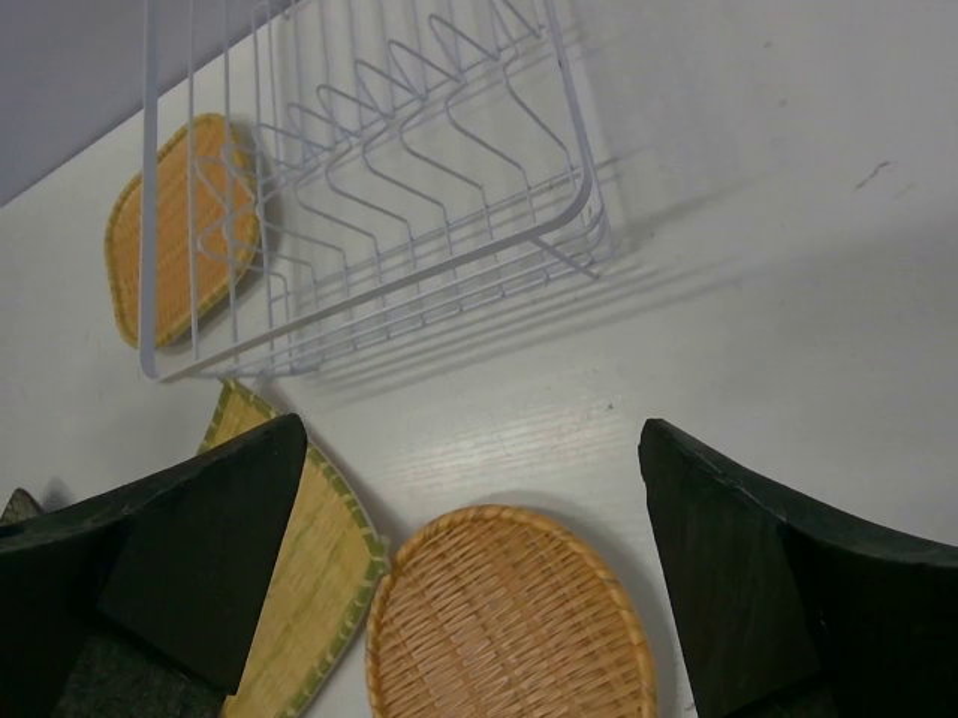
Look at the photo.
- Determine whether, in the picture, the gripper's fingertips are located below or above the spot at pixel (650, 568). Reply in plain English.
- In the picture, the gripper's fingertips are above the spot at pixel (650, 568).
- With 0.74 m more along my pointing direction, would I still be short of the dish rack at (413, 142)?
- nope
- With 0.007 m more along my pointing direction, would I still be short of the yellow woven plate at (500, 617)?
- yep
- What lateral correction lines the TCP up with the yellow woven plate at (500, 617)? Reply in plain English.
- The lateral move that lines the hand up with the yellow woven plate at (500, 617) is 1.0 cm right.
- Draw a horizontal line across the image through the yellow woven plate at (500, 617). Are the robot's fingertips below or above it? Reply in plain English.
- In the image, the robot's fingertips are above the yellow woven plate at (500, 617).
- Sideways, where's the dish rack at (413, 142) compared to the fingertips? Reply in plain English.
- With respect to the gripper tips, the lateral displacement of the dish rack at (413, 142) is 5.6 cm left.
